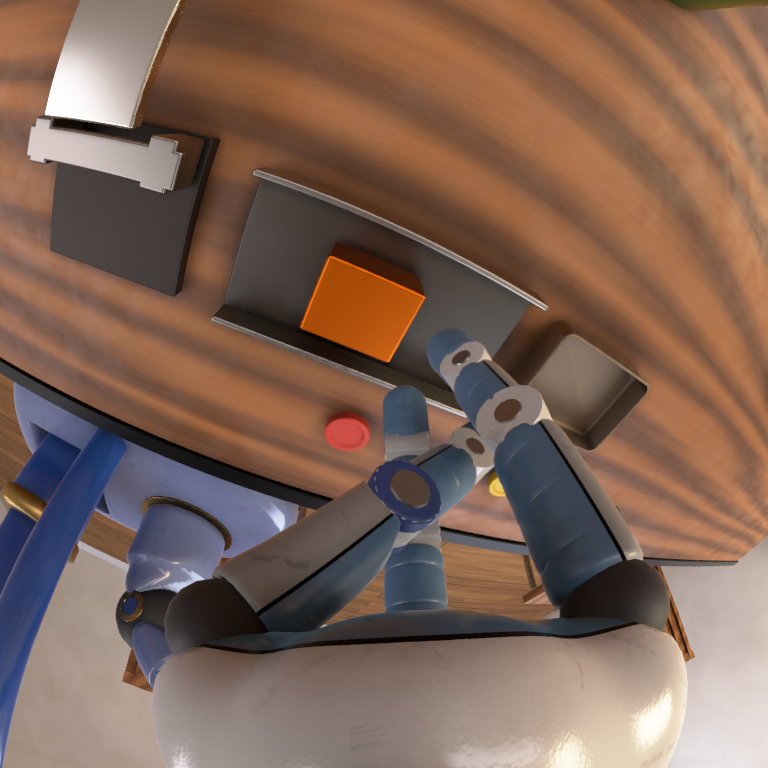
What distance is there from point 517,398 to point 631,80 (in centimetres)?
26.1

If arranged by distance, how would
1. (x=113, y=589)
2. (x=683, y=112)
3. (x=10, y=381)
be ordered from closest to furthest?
1. (x=683, y=112)
2. (x=10, y=381)
3. (x=113, y=589)

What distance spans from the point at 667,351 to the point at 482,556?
7.626ft

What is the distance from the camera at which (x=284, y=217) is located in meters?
0.207

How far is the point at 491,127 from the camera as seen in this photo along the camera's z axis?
0.183m

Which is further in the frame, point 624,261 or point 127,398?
point 127,398

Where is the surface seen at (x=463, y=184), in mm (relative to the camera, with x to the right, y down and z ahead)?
(51, -127, 206)

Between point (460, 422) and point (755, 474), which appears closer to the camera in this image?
point (460, 422)

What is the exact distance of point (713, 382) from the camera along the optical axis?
0.297 metres

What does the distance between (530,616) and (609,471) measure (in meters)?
3.983

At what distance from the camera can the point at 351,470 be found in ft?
1.187

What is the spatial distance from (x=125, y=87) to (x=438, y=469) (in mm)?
231

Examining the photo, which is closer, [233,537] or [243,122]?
[243,122]

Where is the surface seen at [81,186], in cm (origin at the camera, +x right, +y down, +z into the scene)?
(-22.5, -14.7, 17.8)

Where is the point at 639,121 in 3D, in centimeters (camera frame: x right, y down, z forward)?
(18.0, -18.5, 16.5)

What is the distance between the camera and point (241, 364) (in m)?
0.287

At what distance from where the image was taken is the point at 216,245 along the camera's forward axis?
228 millimetres

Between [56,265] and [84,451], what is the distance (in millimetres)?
230

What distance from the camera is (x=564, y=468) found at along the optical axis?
0.062 m

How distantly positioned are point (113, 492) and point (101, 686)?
3558 mm

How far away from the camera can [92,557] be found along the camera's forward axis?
264.6 centimetres

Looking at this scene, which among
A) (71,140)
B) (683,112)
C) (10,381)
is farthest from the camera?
(10,381)

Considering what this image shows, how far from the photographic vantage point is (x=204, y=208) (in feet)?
0.693
